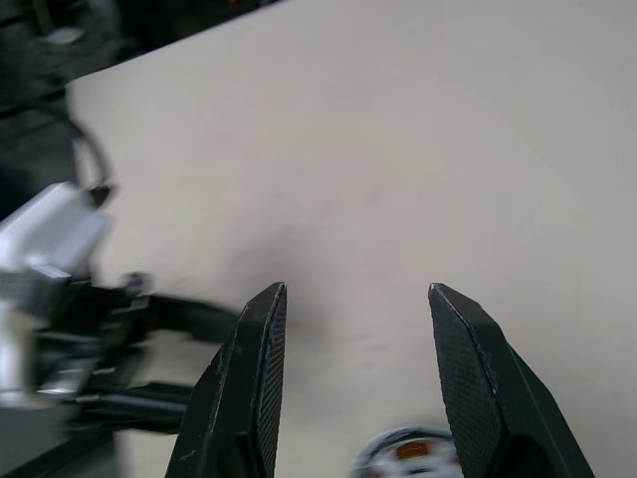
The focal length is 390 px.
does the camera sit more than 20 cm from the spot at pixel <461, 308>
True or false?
false

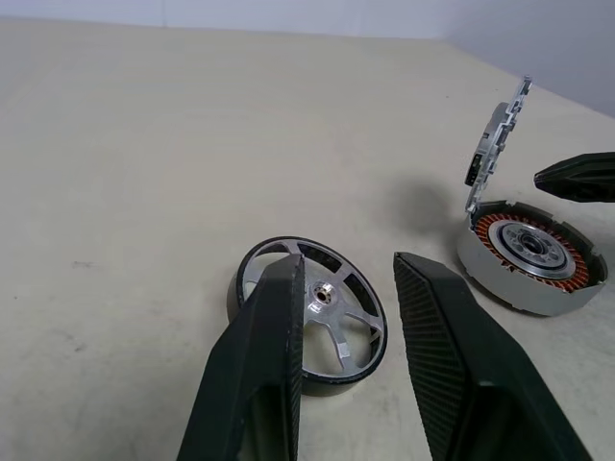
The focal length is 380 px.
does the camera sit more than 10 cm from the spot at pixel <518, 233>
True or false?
true

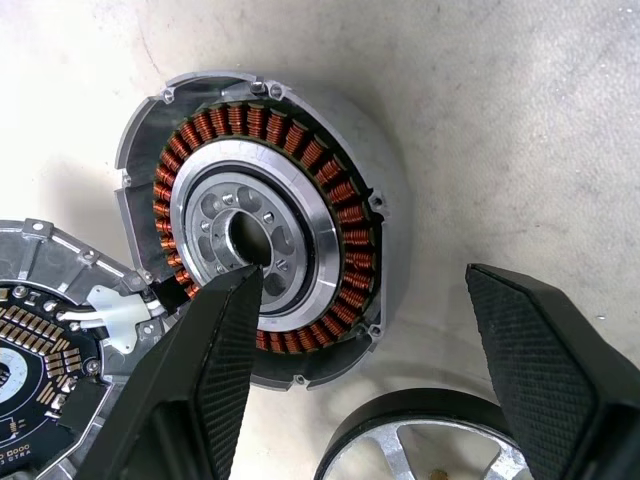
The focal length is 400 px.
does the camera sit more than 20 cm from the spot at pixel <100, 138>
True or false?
false

